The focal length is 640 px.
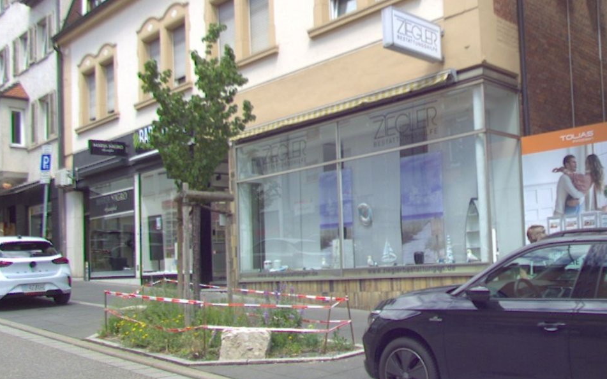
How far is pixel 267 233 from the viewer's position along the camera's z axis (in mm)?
15404

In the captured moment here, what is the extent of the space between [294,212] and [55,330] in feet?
18.4

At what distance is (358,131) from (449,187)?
2531mm

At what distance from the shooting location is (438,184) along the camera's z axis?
11.4m

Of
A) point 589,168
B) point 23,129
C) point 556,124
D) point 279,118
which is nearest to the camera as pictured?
point 589,168

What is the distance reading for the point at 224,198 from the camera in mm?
9432

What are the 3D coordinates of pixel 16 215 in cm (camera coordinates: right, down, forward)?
(-1067, 100, 2595)

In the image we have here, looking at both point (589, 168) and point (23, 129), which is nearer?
point (589, 168)

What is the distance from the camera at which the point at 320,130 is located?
1345 cm

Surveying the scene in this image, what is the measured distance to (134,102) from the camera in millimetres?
19247

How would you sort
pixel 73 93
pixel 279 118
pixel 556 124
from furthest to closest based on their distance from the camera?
pixel 73 93 → pixel 279 118 → pixel 556 124

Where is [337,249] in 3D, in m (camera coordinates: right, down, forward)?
(0.72, 1.20, 12.99)

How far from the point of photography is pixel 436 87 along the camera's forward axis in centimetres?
1086

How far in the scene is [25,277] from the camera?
13692 millimetres

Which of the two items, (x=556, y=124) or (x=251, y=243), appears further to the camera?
(x=251, y=243)

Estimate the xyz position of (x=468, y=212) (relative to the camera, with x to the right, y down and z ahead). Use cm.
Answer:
(291, 38, 1086)

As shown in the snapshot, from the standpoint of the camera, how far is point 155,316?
343 inches

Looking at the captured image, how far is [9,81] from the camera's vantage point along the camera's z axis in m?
27.3

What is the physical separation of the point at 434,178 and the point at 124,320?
5.69 m

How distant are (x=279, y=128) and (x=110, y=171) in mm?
8204

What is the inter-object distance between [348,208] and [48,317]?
5.97 meters

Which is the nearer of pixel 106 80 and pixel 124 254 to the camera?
pixel 106 80

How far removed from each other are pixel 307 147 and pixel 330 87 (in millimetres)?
1916
